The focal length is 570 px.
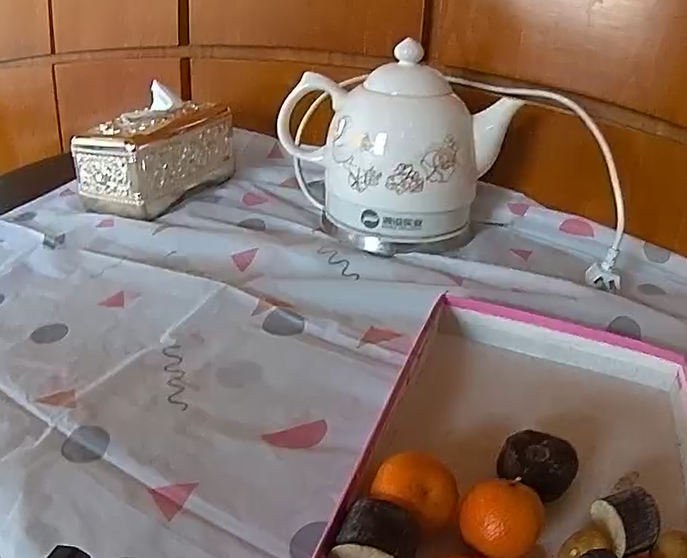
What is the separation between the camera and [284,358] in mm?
374

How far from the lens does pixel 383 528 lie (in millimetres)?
210

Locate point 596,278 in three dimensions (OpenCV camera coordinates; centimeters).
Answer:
(22.6, -0.8, 47.2)

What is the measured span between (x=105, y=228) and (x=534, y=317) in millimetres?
434

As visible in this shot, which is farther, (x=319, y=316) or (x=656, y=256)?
(x=656, y=256)

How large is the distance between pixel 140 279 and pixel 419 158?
26.2 centimetres

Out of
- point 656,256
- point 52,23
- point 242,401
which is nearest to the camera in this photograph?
point 242,401

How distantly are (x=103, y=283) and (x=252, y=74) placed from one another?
41.1 centimetres

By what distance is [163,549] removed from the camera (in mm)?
231

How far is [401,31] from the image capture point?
0.614 m

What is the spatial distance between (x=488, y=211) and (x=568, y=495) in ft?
1.251

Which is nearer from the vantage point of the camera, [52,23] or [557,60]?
[557,60]

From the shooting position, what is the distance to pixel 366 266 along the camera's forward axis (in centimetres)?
48.1

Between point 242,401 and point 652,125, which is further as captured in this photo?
point 652,125

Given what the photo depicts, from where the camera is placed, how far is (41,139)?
107.0 centimetres

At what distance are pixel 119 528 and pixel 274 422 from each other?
0.361ft

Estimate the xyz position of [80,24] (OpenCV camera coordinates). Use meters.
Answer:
(-0.462, -0.482, 0.872)

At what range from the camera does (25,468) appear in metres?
0.268

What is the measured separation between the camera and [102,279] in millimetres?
471

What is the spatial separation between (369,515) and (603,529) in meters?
0.115

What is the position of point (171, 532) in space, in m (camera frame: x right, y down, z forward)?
(-0.083, 0.118, 0.240)

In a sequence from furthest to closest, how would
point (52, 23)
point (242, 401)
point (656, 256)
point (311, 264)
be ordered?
point (52, 23) > point (656, 256) > point (311, 264) > point (242, 401)

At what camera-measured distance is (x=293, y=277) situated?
465 mm
